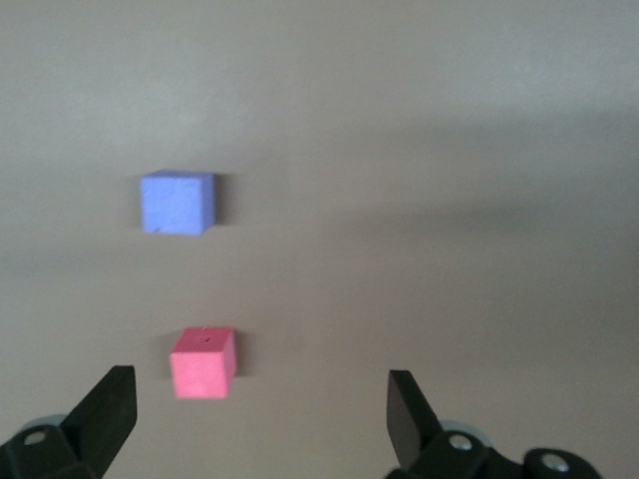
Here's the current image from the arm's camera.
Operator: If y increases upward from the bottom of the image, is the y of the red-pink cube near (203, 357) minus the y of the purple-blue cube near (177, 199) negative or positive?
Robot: negative
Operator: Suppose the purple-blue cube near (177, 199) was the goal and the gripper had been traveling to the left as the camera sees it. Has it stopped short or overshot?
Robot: stopped short
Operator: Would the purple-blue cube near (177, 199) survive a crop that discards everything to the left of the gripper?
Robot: no
